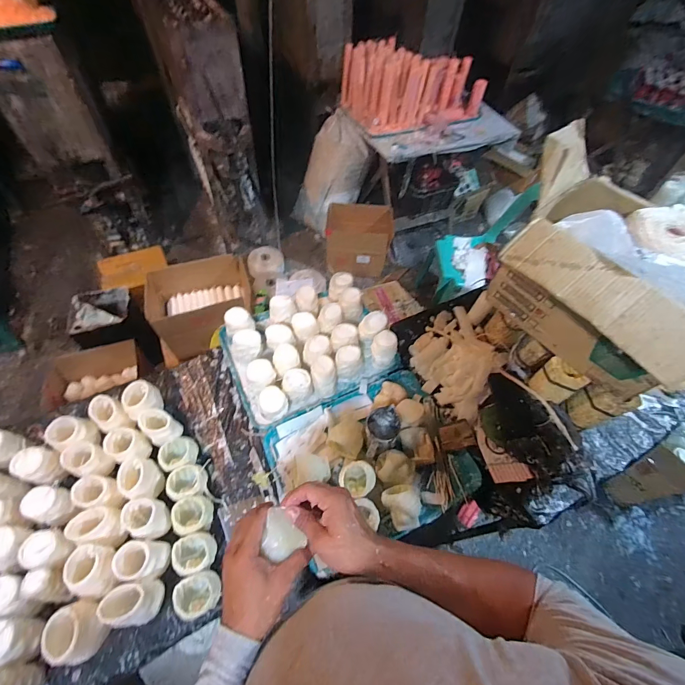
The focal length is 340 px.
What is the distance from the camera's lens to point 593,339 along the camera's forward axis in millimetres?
709

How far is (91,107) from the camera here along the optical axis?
1469mm

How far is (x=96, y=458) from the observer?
723mm

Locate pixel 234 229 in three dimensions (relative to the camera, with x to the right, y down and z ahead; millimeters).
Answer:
(-644, -677, 2056)

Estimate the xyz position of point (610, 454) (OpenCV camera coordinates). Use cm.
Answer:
(65.2, 27.2, 83.6)

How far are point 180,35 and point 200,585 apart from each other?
1.716m

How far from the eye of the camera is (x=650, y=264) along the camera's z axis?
58.2 centimetres

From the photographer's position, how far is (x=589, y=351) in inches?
29.01

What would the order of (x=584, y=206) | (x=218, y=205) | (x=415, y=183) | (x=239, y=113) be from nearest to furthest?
1. (x=584, y=206)
2. (x=239, y=113)
3. (x=218, y=205)
4. (x=415, y=183)

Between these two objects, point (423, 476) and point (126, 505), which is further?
point (423, 476)

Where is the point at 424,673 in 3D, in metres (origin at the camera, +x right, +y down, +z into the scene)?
(0.061, 0.244, 0.255)

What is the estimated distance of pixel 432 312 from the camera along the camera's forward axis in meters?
1.006

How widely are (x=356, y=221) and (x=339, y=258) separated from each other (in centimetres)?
21.6

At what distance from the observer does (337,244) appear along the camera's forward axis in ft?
6.196

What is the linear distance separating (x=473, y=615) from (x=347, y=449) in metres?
0.442

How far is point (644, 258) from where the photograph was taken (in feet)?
1.925

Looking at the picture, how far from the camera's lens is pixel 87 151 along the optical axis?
1.519 metres

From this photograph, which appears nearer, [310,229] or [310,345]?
[310,345]

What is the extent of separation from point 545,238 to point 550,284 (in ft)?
0.323

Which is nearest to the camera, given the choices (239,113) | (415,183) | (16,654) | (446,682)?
(446,682)

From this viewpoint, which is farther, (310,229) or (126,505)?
(310,229)

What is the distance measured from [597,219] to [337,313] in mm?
587

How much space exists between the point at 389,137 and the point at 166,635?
1.896 metres
